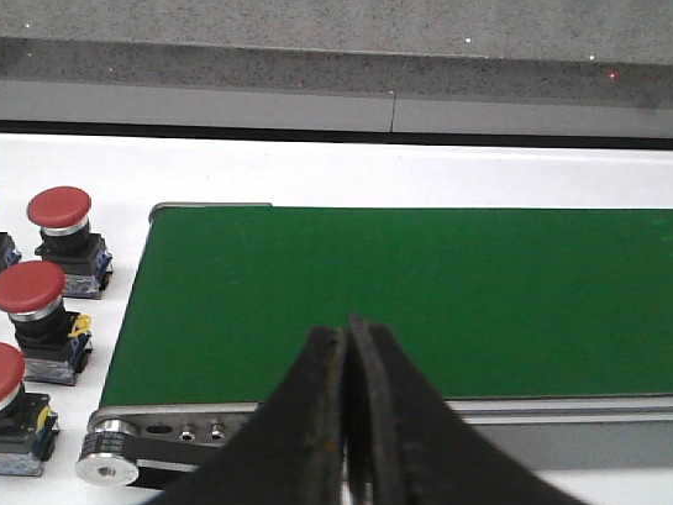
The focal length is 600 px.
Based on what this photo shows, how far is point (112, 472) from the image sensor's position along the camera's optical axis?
0.285 m

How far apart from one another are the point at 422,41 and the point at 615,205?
22.7 centimetres

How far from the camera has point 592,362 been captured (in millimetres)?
325

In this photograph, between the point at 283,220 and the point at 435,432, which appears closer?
the point at 435,432

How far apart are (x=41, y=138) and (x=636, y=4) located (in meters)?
0.620

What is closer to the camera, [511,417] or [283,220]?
[511,417]

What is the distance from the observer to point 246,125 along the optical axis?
1.931ft

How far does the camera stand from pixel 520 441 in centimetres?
36.0

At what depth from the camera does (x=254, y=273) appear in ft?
1.195

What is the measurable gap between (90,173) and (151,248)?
0.203 meters

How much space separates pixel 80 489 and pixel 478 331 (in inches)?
9.17

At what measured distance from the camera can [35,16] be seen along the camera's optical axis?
54.8 centimetres

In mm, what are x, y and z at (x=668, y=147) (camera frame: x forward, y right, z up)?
(608, 335, 106)

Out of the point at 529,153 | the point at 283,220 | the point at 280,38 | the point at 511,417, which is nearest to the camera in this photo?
the point at 511,417

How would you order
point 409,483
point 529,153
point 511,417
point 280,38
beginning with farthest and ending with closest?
point 529,153 > point 280,38 > point 511,417 > point 409,483

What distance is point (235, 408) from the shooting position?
29.8 centimetres

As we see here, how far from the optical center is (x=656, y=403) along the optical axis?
0.315 m

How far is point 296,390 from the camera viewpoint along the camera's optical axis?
91 millimetres

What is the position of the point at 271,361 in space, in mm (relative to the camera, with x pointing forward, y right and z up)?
(319, -34, -56)

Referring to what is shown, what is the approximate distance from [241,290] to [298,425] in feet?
0.915

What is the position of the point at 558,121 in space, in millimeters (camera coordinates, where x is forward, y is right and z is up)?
(588, 218, 128)

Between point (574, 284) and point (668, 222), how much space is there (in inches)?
3.92
